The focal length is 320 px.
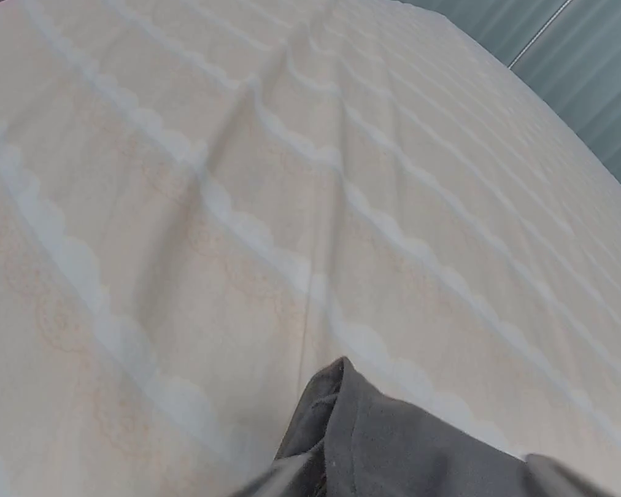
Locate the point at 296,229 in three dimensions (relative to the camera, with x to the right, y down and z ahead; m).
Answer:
(-0.007, -0.010, 0.172)

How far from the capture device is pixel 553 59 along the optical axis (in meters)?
0.958

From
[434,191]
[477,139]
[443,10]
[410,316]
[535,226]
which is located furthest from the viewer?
[443,10]

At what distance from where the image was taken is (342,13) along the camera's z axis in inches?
18.01

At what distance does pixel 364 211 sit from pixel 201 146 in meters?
0.103

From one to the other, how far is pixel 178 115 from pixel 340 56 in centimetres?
21.5

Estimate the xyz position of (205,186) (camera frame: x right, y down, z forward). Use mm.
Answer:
(-55, -32, 169)

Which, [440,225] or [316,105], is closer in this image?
[440,225]

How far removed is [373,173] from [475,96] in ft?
1.226

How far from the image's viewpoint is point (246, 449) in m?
0.104

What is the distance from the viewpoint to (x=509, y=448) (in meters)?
0.125

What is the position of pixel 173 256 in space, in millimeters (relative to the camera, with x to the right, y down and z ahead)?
(-60, 2, 142)

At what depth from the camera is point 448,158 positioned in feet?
0.916

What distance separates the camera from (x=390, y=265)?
0.585 ft

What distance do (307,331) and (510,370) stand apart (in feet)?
0.421

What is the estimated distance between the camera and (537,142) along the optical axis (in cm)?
47.0

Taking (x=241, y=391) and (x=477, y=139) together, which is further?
(x=477, y=139)

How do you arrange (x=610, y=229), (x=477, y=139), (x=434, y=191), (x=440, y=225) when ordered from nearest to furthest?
(x=440, y=225), (x=434, y=191), (x=477, y=139), (x=610, y=229)

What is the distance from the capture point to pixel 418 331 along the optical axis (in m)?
0.157

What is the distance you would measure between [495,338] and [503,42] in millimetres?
1427

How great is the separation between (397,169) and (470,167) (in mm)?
106

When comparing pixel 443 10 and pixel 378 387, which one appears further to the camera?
pixel 443 10

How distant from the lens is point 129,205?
0.150 m
